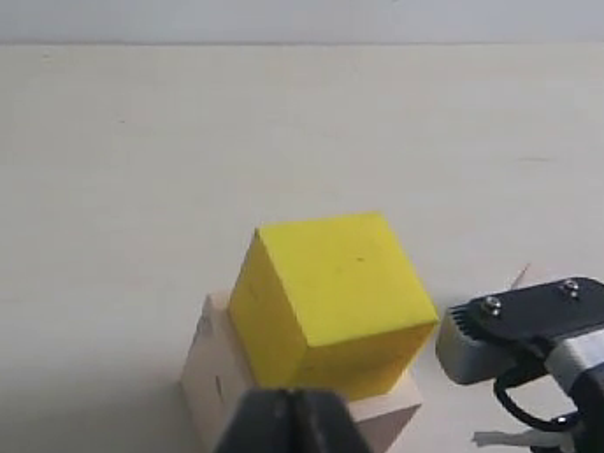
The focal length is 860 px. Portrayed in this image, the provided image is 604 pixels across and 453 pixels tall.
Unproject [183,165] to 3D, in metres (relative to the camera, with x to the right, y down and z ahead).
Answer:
(-0.078, -0.040, 0.564)

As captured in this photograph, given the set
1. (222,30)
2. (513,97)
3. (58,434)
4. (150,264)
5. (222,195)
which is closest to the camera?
(58,434)

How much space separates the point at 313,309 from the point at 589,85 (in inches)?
20.21

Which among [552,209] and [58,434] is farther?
[552,209]

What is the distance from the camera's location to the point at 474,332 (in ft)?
1.147

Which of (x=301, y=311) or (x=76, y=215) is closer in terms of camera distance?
(x=301, y=311)

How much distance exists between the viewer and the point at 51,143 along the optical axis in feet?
1.789

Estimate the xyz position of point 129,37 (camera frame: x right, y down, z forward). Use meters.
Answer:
(-0.126, -0.137, 0.626)

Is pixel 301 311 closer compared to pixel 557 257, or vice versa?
pixel 301 311

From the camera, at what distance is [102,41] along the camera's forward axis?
24.46 inches

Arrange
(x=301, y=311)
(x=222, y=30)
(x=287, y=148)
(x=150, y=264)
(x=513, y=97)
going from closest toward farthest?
(x=301, y=311)
(x=150, y=264)
(x=287, y=148)
(x=222, y=30)
(x=513, y=97)

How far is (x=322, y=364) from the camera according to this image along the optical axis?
34.0 cm

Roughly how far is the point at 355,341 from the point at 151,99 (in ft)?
1.053

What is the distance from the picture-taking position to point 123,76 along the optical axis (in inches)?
23.85

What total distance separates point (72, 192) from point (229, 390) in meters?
0.193

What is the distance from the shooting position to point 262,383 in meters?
0.370

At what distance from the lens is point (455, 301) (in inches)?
21.67

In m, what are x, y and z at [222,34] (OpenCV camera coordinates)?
(-0.060, -0.145, 0.653)

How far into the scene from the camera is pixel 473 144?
663 millimetres

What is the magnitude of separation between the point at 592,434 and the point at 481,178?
0.344 metres

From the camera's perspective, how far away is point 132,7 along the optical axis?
0.607 meters

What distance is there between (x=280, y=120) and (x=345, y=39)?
0.121 meters

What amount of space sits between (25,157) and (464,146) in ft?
1.050
